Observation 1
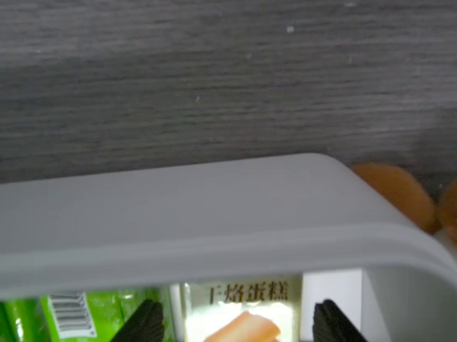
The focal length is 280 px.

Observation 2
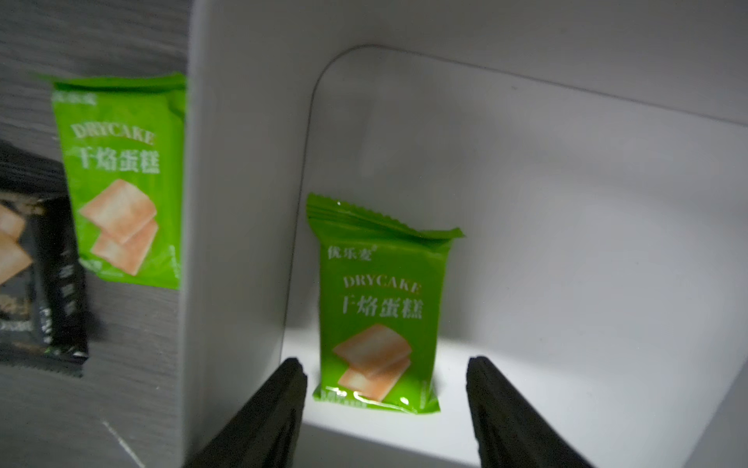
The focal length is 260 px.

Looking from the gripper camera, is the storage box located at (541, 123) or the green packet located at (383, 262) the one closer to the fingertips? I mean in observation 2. the green packet
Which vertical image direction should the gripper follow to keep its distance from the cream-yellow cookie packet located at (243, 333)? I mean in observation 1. up
